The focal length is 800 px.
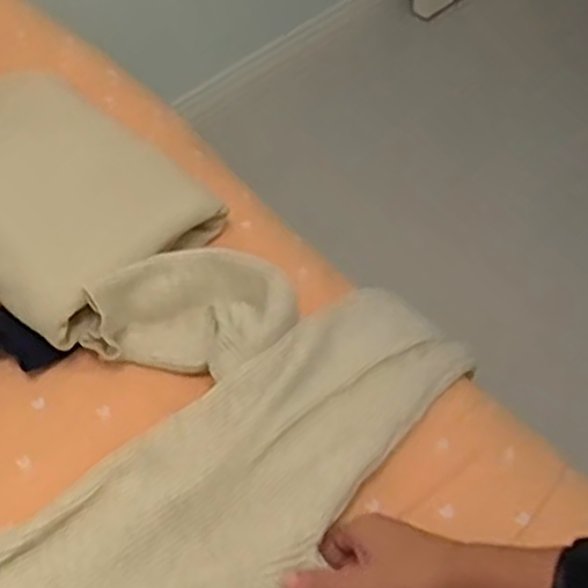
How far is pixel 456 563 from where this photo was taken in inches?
18.84

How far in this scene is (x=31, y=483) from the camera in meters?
0.623

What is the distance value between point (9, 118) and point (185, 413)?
0.366 meters

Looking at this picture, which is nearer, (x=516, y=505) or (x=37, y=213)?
(x=516, y=505)

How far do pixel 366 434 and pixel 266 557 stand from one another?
0.369 ft

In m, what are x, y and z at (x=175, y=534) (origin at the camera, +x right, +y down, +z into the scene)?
(-0.083, 0.167, 0.564)

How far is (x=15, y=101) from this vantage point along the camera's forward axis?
0.773 meters

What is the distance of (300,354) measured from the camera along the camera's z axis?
0.627 metres

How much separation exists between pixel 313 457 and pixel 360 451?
35 millimetres

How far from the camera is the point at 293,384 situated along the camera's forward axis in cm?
60.7

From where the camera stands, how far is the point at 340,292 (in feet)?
2.354

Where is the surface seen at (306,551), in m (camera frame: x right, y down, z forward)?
(0.008, 0.174, 0.549)

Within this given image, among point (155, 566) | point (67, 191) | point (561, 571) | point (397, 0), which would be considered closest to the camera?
point (561, 571)

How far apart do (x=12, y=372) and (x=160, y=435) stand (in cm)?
16.7

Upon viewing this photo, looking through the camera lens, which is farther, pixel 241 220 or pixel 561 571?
pixel 241 220

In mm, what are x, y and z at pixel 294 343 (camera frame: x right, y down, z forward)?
(0, 38, 629)

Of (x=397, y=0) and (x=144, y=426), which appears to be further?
(x=397, y=0)

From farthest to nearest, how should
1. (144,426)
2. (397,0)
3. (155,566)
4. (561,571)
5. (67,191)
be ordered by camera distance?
(397,0) → (67,191) → (144,426) → (155,566) → (561,571)

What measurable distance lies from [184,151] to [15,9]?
314mm

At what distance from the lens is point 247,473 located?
573 mm

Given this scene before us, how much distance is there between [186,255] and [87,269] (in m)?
0.085

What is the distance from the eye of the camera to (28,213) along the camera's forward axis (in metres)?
0.689

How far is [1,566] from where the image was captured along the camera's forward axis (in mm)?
551
